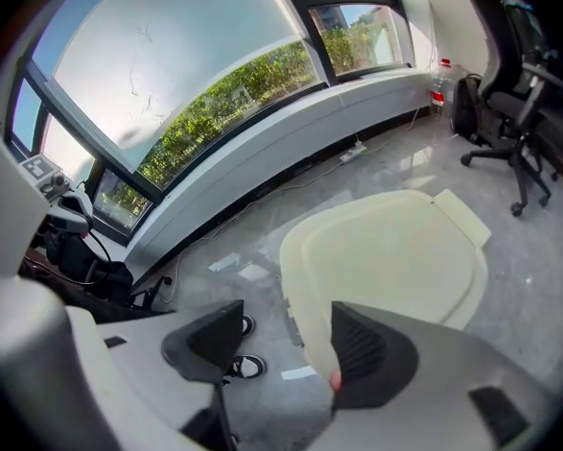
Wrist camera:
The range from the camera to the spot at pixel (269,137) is 737 mm.
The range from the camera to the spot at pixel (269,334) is 521 mm.
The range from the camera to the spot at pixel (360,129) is 773 mm.
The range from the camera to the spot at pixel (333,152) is 883 mm.
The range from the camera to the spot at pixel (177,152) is 958 mm.
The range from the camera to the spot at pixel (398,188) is 572 mm.
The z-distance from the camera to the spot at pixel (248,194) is 1005 mm.
